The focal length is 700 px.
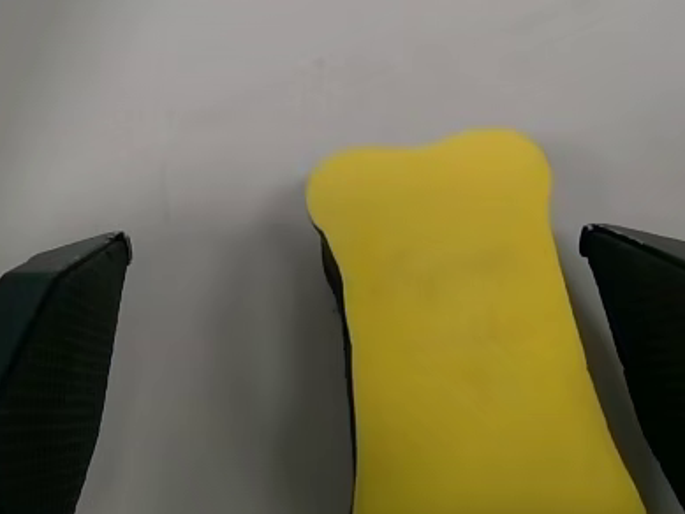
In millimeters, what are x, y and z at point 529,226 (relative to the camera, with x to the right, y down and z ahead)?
(26, -5, 101)

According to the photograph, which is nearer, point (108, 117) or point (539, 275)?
point (539, 275)

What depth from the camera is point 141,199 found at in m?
0.123

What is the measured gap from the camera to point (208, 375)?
4.19 inches

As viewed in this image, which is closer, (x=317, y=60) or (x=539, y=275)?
(x=539, y=275)

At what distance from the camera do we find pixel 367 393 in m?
0.090

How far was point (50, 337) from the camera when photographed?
0.070 meters

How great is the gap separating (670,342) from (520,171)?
0.034m

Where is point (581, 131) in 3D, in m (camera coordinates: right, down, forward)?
(0.042, -0.023, 0.125)

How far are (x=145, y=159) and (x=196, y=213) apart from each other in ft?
0.056

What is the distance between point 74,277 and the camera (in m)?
0.077

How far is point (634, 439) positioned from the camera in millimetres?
104

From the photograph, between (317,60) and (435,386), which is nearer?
(435,386)

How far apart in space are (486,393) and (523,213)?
0.090ft

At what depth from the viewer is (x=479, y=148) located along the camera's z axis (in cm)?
10.9

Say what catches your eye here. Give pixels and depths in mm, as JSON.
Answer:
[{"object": "yellow eraser", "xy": [476, 356], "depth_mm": 92}]

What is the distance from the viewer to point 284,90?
0.134 metres

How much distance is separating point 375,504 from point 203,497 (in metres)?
0.027
